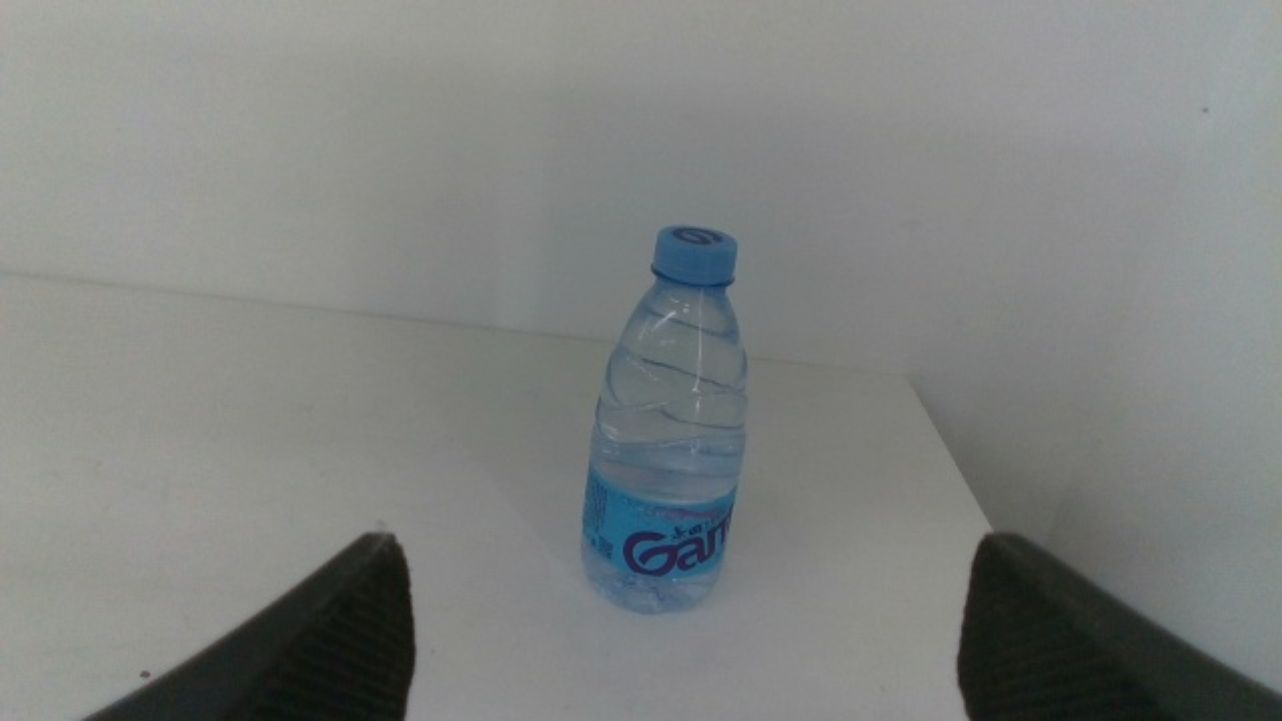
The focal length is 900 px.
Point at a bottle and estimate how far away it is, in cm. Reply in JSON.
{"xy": [666, 461], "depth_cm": 35.8}
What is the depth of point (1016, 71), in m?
0.566
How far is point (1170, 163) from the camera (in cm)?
58.8
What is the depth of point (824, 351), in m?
0.652
